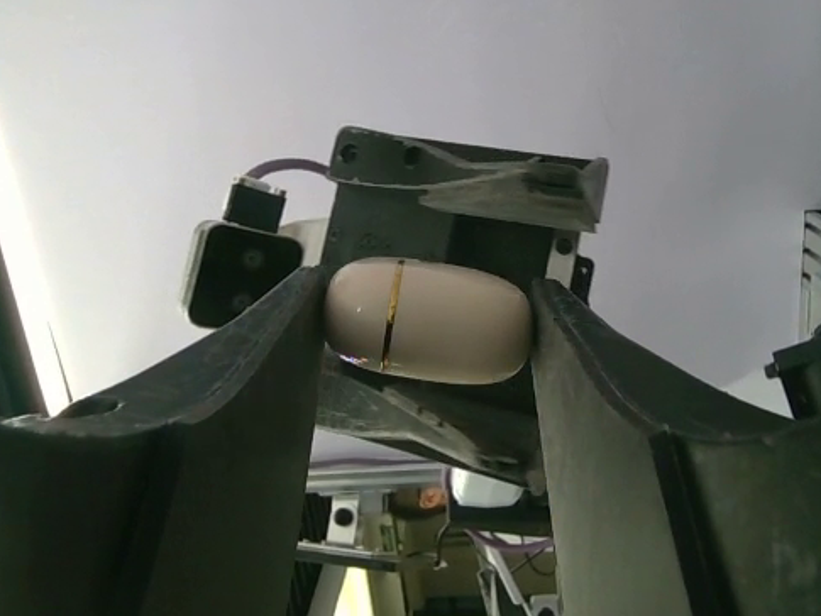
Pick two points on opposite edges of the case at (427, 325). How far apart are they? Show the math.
Real size ~ 2.3 cm
Endpoints: (420, 379), (436, 263)
Apparent size = sqrt((436 - 420)**2 + (379 - 263)**2) = 117 px
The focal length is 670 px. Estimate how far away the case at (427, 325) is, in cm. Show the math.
Depth = focal length * real size / apparent size = 670 * 2.3 / 117 = 13.2 cm
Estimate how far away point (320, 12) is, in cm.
70.4
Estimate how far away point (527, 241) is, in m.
0.243
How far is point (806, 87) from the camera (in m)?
0.693
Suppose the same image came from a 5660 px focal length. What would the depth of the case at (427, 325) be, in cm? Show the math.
Depth = focal length * real size / apparent size = 5660 * 2.3 / 117 = 111.3 cm
